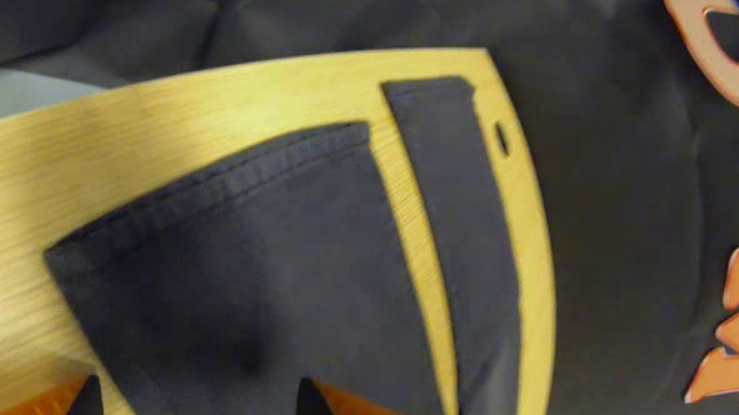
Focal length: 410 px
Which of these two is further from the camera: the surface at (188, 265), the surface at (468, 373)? The surface at (468, 373)
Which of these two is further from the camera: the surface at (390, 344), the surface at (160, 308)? The surface at (390, 344)
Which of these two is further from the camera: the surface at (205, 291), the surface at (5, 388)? The surface at (205, 291)
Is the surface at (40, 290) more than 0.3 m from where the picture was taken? No
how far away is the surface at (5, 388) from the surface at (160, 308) 0.078 m
